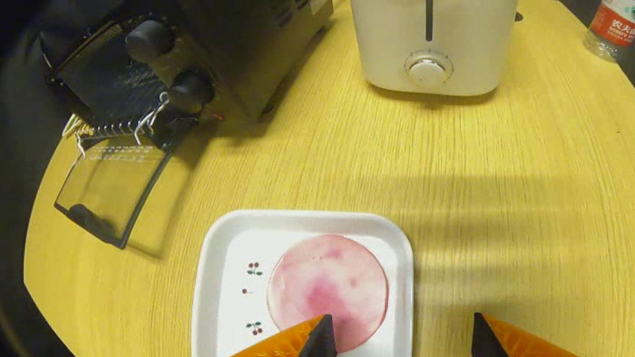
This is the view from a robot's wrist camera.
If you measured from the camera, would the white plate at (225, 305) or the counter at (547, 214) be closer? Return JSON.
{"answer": "counter"}
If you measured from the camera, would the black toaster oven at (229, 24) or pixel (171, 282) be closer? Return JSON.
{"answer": "black toaster oven at (229, 24)"}
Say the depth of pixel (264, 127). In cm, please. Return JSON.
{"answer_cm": 28.7}
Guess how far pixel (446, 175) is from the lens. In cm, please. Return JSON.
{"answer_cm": 20.1}
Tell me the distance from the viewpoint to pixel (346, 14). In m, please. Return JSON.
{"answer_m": 0.402}
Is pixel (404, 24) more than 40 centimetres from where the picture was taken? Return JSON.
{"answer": false}
